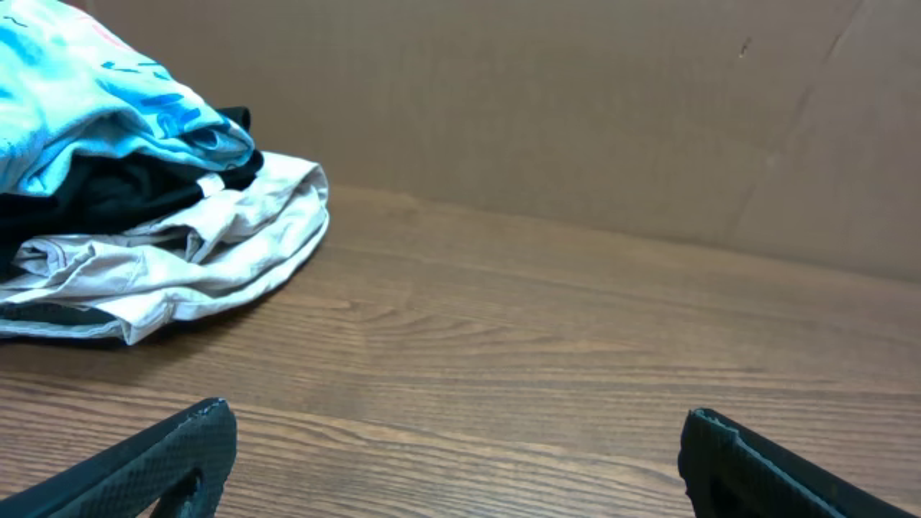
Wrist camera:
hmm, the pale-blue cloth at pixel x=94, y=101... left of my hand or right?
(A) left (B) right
A
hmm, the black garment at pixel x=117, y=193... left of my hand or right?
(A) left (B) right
A
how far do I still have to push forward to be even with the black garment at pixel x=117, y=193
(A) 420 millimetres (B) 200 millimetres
B
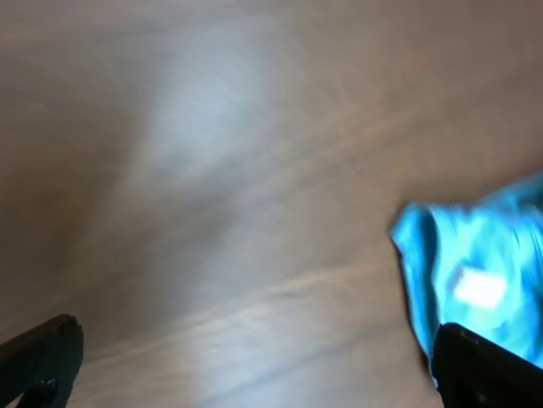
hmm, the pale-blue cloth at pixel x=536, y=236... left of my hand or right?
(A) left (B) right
B
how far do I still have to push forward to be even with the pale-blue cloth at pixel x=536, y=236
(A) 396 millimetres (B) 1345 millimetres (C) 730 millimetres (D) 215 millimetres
D
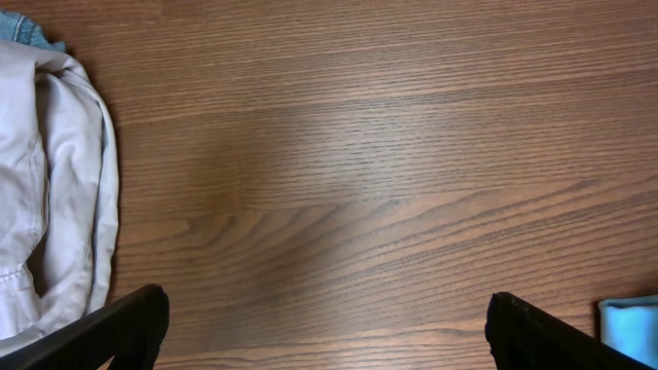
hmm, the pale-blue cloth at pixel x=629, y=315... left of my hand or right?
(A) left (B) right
B
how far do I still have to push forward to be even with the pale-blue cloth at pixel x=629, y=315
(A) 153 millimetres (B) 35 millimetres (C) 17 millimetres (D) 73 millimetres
A
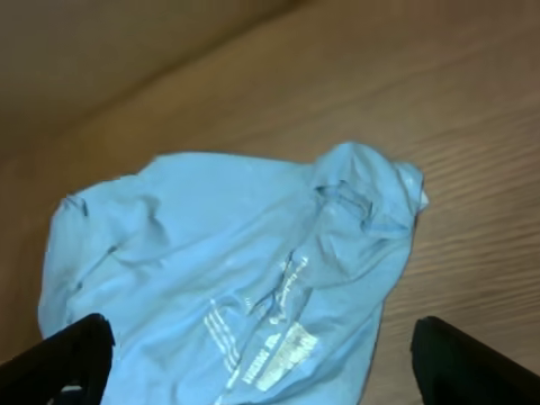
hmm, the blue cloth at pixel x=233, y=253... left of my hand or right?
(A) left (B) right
A
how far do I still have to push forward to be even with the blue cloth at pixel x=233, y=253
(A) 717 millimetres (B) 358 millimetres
B
